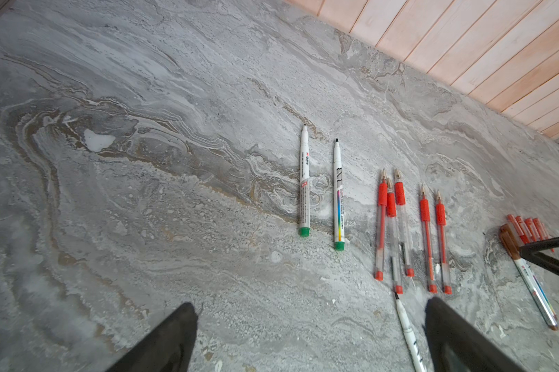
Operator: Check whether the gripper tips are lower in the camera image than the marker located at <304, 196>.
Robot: yep
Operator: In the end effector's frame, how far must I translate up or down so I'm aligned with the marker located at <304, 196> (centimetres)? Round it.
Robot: down: 4
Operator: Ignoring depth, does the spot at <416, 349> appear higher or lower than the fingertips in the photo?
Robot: lower
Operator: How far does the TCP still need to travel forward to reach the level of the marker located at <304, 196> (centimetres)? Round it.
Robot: 15
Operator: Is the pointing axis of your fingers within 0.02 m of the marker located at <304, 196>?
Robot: nope
